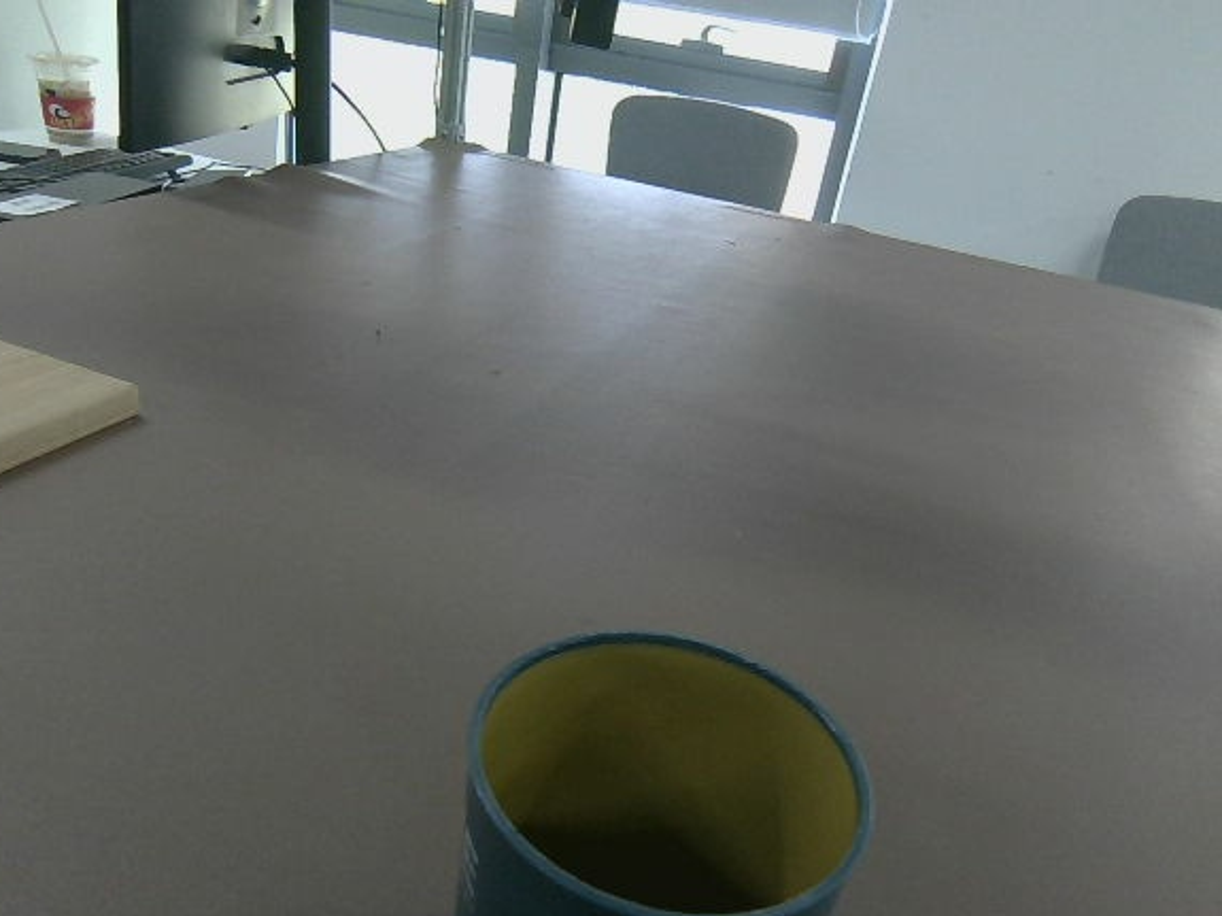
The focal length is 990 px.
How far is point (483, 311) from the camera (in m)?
0.751
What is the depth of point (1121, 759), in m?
0.377
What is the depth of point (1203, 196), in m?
2.115
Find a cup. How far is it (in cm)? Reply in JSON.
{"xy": [672, 806], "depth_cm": 24.8}
